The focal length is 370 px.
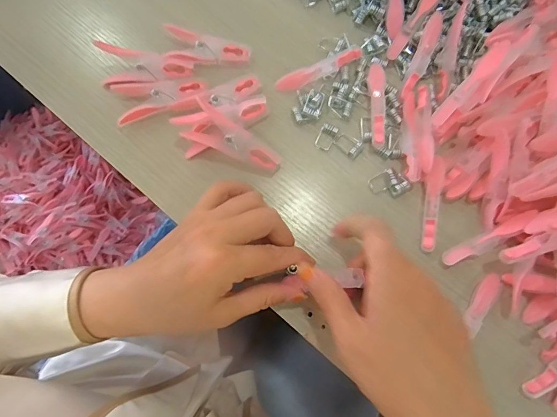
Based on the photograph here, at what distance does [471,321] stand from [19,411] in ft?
0.988

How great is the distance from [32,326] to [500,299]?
33.7 centimetres

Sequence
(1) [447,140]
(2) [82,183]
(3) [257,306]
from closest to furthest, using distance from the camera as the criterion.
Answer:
(3) [257,306] → (1) [447,140] → (2) [82,183]

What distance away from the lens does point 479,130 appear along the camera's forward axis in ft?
0.947

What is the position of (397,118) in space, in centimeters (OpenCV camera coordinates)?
(10.1, -7.7, 31.2)

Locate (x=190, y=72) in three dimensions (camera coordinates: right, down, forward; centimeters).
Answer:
(-7.6, -11.8, 31.7)

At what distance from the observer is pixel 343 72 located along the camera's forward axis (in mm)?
324

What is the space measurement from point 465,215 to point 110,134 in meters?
0.305

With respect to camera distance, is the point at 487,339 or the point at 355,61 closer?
the point at 487,339

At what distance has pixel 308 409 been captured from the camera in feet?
1.373

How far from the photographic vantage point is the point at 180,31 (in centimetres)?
32.2

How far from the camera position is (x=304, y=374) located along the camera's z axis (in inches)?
17.32

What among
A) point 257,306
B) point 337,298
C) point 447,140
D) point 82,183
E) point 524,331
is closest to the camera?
point 337,298

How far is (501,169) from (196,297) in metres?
0.244

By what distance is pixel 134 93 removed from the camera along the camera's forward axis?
0.316m

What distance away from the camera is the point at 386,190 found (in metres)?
0.303

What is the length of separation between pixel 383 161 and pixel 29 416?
29.7 cm

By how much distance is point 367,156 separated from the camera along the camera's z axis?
1.022 ft

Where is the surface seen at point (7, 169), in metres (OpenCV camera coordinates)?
(-0.564, -0.082, 0.765)

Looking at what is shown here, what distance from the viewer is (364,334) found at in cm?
21.5

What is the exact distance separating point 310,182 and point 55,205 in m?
0.639

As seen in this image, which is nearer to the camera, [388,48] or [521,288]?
[521,288]

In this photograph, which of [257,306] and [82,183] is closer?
[257,306]
